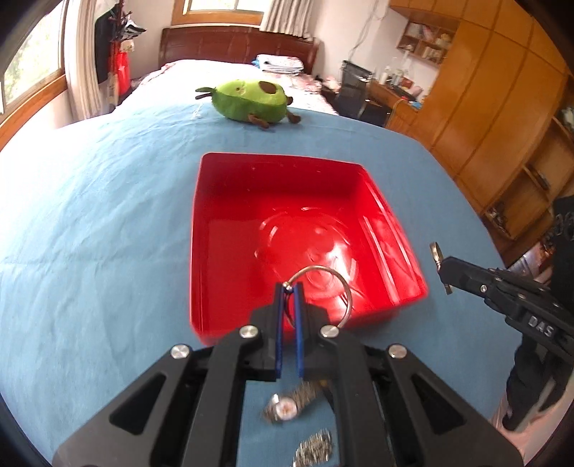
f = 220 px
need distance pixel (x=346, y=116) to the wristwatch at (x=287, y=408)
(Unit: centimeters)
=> 235.6 cm
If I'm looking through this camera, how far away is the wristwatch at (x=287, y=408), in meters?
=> 0.161 m
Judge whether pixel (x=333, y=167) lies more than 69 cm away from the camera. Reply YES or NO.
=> NO
